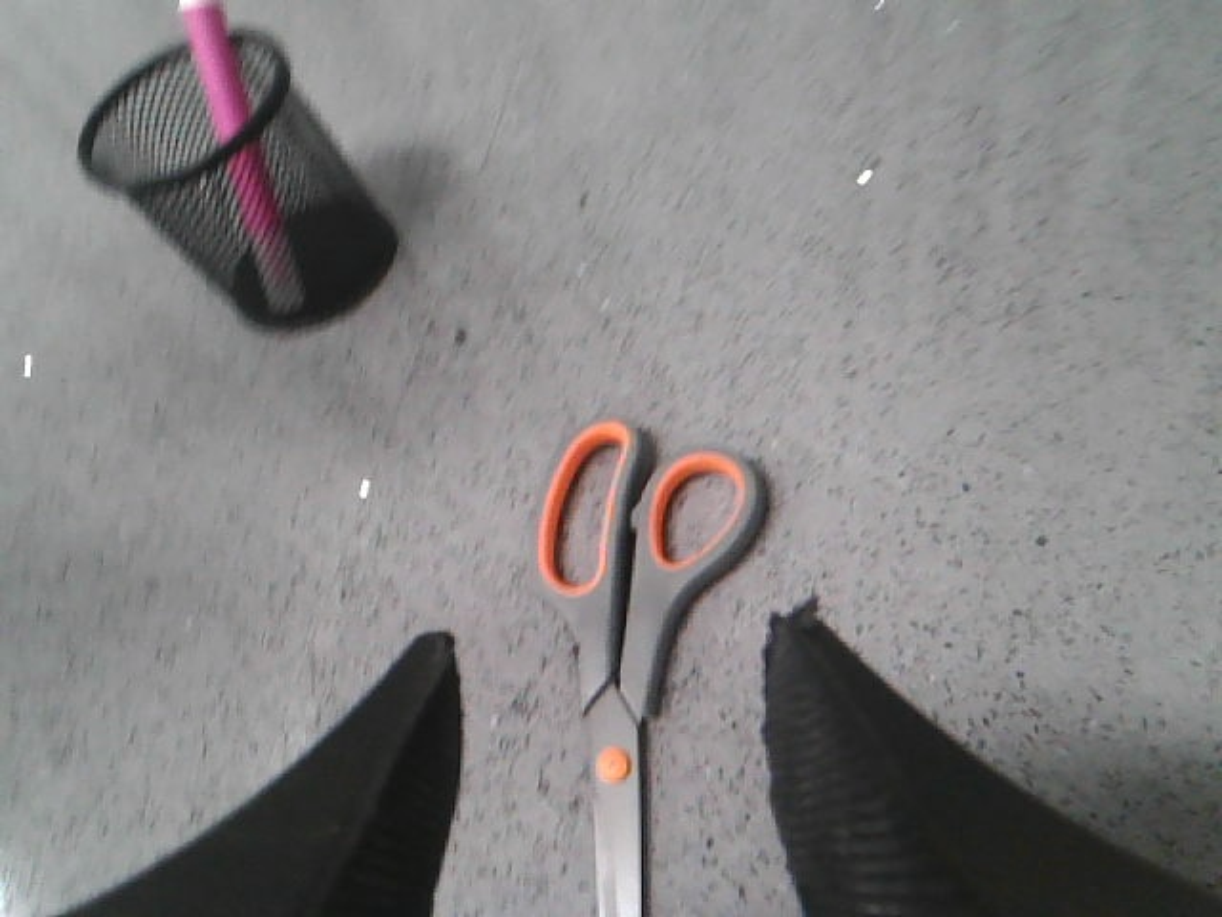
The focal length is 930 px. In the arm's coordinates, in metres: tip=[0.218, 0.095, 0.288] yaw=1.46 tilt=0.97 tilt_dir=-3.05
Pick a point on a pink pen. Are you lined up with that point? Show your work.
Pink pen: pixel (218, 67)
Where the gripper would land if lowered vertically: (804, 880)
Gap right in the picture ≈ -0.157 m
Gap up in the picture ≈ 0.261 m
Picture right, in the arm's axes = (cos(yaw), sin(yaw)) = (cos(1.46), sin(1.46)) = (0.111, 0.994)
Picture up, in the arm's axes = (-sin(yaw), cos(yaw)) = (-0.994, 0.111)
Move = gap right · picture right + gap up · picture up = -0.157 · (0.111, 0.994) + 0.261 · (-0.994, 0.111) = (-0.277, -0.127) m
Target = tip + move = (0.218, 0.095) + (-0.277, -0.127) = (-0.059, -0.032) m
Length of the move = √((-0.277)² + (-0.127)²) = 0.305 m
Lined up (within 0.02 m)? 0.305 ≥ 0.02, so no
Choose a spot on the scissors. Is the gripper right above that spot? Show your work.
Scissors: pixel (625, 612)
Where the gripper would land if lowered vertically: (804, 880)
Gap right in the picture ≈ -0.045 m
Gap up in the picture ≈ 0.080 m
Picture right, in the arm's axes = (cos(yaw), sin(yaw)) = (cos(1.46), sin(1.46)) = (0.111, 0.994)
Picture up, in the arm's axes = (-sin(yaw), cos(yaw)) = (-0.994, 0.111)
Move = gap right · picture right + gap up · picture up = -0.045 · (0.111, 0.994) + 0.080 · (-0.994, 0.111) = (-0.085, -0.036) m
Target = tip + move = (0.218, 0.095) + (-0.085, -0.036) = (0.133, 0.059) m
Length of the move = √((-0.085)² + (-0.036)²) = 0.092 m
Lined up (within 0.02 m)? 0.092 ≥ 0.02, so no
